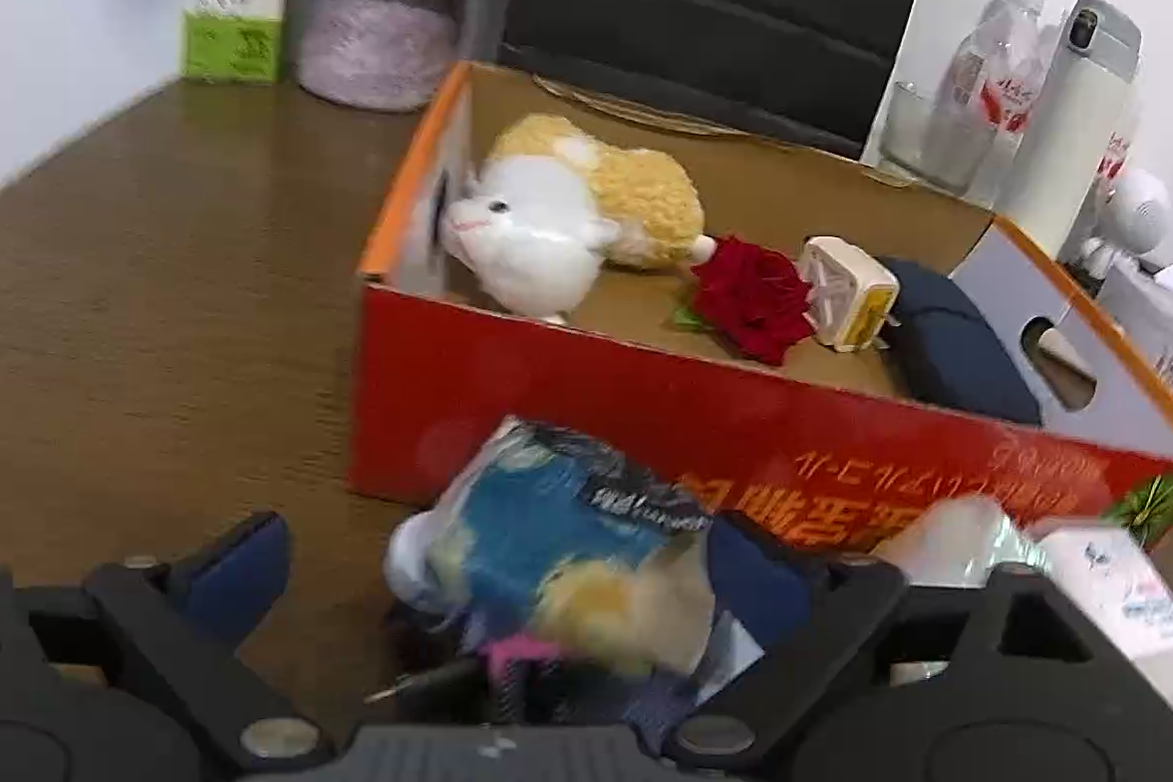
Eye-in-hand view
Q: To slide the rose located at <753, 296> until it touches the plush toy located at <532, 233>, which way, left or right, must the rose located at <753, 296> be pushed as seen in the image?
A: Left
Q: A tight bounding box around the plush toy must grow to also include the rose located at <753, 296>. Which side edge has to be pushed outward, the right or left one?
A: Right
Q: If you faced the camera, which of your ears, left or right, would be nearer to the red cardboard box located at <819, 445>?
A: Left
